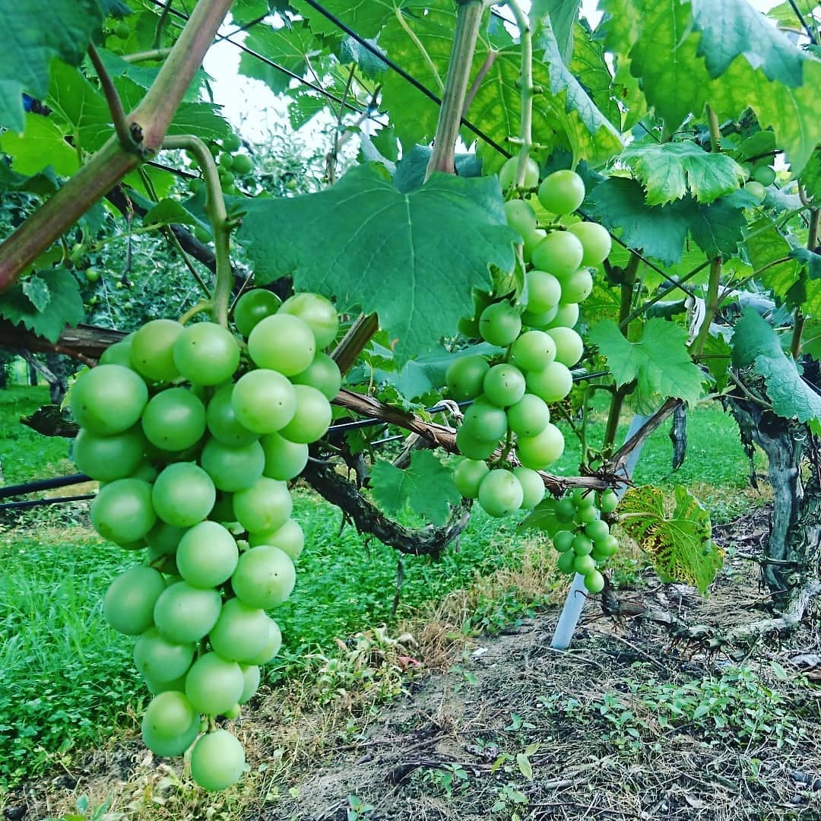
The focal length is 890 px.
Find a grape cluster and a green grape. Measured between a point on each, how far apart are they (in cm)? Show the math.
Grape cluster: at (198, 495), depth ≈ 29.6 cm
Green grape: at (109, 399), depth ≈ 29.0 cm
Offset across the image ≈ 4.2 cm
Depth offset = 29.6 − 29.0 = 0.6 cm
Straight-line distance = √(offset across the image² + depth offset²) = √(4.2² + 0.6²) = 4.2 cm
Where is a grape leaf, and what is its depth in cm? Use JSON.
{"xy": [386, 247], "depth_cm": 32.2}
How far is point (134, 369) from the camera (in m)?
0.30
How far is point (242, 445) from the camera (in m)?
0.30
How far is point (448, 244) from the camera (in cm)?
32.1
